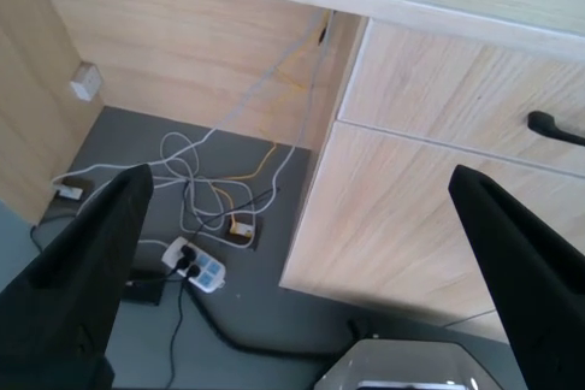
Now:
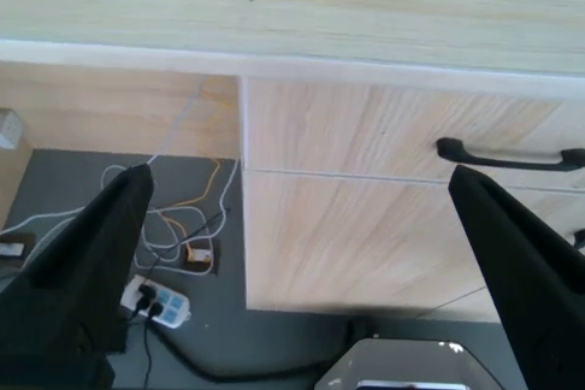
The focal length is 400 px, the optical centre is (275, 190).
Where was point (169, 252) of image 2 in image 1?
[213, 220]
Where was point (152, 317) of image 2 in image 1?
[189, 278]
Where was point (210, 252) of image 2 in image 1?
[251, 227]
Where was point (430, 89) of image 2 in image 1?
[540, 54]
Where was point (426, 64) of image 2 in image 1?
[544, 27]
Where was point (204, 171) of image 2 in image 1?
[258, 150]
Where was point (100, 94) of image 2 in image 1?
[178, 60]
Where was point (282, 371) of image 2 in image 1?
[304, 352]
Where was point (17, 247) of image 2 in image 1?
[76, 191]
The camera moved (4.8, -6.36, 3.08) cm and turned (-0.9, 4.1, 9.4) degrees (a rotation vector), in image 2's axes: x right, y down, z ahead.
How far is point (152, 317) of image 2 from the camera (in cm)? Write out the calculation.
In image 1: (189, 278)
Lens distortion: small
With the camera's turn undone = (189, 278) rotated by (0.9, -4.1, -9.4) degrees = (174, 288)
Disparity in y = 288 - 317 = -29 px
Pixels from centre = 288 - 190 = 98 px
Depth = (focal length * move down - pixels from centre * move ahead) / disparity = (400 * (-6.36) - 98 * 3.08) / (-29) = (-2544 - 301.84) / (-29) = -2845.84 / (-29) = 98.1 cm
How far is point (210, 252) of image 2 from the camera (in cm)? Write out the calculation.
In image 1: (251, 227)
Lens distortion: small
With the camera's turn undone = (251, 227) rotated by (0.9, -4.1, -9.4) degrees = (228, 227)
Disparity in y = 227 - 252 = -25 px
Pixels from centre = 227 - 190 = 37 px
Depth = (focal length * move down - pixels from centre * move ahead) / disparity = (400 * (-6.36) - 37 * 3.08) / (-25) = (-2544 - 113.96) / (-25) = -2657.96 / (-25) = 106.3 cm
